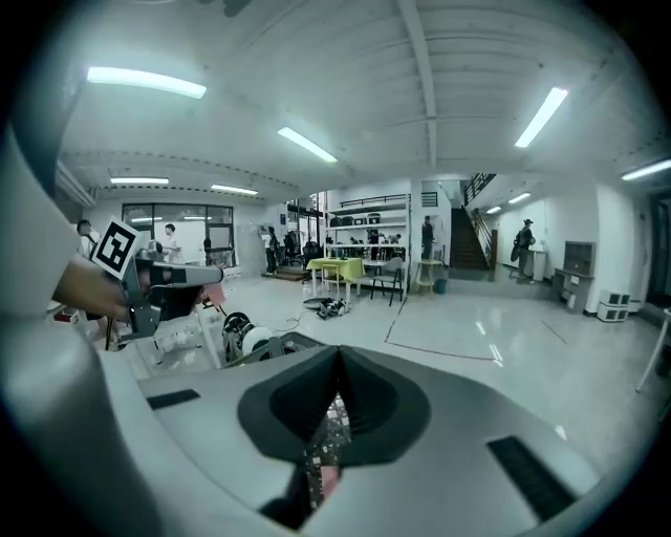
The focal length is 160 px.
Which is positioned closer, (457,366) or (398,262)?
(457,366)

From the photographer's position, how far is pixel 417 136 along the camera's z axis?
2000 mm

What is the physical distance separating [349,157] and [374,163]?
591 millimetres

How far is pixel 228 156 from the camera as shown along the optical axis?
229.0 cm

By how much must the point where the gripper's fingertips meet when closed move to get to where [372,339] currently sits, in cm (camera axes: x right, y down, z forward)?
(37.9, 72.7, 154.8)

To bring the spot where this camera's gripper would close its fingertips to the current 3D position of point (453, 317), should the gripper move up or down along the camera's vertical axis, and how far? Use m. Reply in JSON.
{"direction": "down", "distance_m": 0.639}

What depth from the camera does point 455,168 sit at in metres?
2.441

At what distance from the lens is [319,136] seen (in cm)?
214.0

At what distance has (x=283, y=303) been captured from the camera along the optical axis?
109.12 inches

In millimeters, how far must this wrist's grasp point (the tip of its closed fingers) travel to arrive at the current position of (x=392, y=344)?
1698

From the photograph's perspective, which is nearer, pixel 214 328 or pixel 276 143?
pixel 214 328

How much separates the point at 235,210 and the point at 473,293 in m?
6.959

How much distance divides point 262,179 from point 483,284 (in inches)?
218.39

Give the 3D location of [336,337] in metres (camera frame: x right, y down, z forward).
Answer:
(-0.034, 0.776, 1.719)

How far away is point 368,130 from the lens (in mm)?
1977

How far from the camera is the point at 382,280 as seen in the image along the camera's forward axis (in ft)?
8.554

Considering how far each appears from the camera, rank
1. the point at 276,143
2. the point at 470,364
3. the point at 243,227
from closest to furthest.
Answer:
the point at 470,364, the point at 276,143, the point at 243,227

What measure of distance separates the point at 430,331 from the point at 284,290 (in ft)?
10.050

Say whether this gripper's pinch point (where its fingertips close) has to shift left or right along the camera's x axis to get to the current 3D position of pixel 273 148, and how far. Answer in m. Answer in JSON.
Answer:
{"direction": "left", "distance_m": 1.167}

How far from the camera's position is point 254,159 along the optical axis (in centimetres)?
259.8

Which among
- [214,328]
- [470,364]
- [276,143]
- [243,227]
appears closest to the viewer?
[470,364]

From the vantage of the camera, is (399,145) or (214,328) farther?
(399,145)

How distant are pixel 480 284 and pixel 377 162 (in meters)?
3.356

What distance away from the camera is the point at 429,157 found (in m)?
2.590

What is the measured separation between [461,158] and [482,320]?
300.7 centimetres

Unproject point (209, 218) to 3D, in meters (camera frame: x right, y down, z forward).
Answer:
(-4.126, -1.597, 4.098)

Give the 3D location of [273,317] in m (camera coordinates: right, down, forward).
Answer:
(-0.987, 0.725, 2.224)
